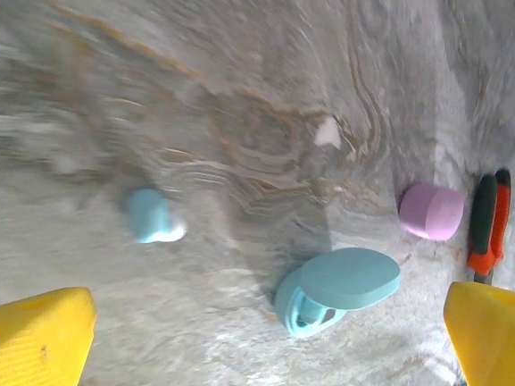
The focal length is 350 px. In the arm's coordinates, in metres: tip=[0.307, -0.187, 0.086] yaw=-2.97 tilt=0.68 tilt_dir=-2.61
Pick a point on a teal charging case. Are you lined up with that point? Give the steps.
Teal charging case: pixel (348, 279)
Going straight down, the gripper lands at: (171, 230)
Gap right in the picture ~ 0.078 m
Gap up in the picture ~ -0.036 m
Picture right, in the arm's axes = (cos(yaw), sin(yaw)) = (cos(-2.97), sin(-2.97)) = (-0.985, -0.171)
Picture up, in the arm's axes = (-sin(yaw), cos(yaw)) = (0.171, -0.985)
Move = gap right * picture right + gap up * picture up = 0.078 * (-0.985, -0.171) + (-0.036) * (0.171, -0.985) = (-0.083, 0.022) m
Goal = tip + move = (0.307, -0.187) + (-0.083, 0.022) = (0.224, -0.165) m
Distance to move = sqrt((-0.083)**2 + 0.022**2) = 0.086 m
Lined up (within 0.02 m)? 0.086 >= 0.02, so no
